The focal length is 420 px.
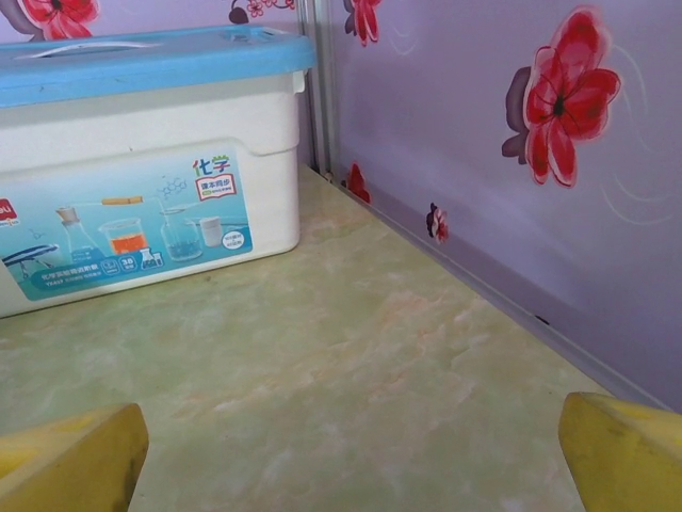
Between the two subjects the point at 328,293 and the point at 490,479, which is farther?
the point at 328,293

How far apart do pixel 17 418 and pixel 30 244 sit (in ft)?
0.407

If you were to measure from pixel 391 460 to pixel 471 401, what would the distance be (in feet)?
0.206

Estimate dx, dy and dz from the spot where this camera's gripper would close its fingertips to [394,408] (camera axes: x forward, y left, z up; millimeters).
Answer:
(157, -29, -55)

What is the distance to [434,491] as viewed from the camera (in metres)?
0.208

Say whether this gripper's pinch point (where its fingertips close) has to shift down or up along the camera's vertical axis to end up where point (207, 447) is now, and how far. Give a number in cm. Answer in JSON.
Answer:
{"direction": "down", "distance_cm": 7.2}

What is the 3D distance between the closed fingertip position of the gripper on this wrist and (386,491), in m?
0.144

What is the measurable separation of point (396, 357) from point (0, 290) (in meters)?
0.307

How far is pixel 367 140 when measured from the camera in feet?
1.805

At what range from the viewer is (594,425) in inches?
3.20

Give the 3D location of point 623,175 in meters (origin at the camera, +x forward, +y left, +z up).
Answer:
(0.273, -0.186, 0.054)

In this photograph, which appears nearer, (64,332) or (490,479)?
(490,479)

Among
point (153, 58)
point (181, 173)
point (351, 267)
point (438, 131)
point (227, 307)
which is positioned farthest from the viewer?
point (438, 131)

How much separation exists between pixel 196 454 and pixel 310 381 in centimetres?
7.9

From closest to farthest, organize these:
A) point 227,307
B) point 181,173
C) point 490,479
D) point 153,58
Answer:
point 490,479, point 153,58, point 181,173, point 227,307

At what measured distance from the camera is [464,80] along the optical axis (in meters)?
0.370

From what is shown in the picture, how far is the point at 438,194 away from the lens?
1.488 feet

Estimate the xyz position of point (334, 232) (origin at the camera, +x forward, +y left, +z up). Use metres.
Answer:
(0.431, 0.010, 0.026)

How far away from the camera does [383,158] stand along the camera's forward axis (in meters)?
0.529

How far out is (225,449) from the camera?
0.763 feet

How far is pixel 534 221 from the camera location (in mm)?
350

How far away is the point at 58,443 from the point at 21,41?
0.516 metres

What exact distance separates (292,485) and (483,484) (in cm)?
9.8

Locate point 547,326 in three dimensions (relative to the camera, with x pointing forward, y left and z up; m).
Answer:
(0.365, -0.180, -0.062)

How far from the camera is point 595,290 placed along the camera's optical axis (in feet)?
1.044

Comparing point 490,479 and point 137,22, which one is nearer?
point 490,479

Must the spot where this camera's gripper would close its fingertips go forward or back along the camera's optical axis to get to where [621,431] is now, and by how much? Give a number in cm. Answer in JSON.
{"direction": "back", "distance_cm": 2.0}
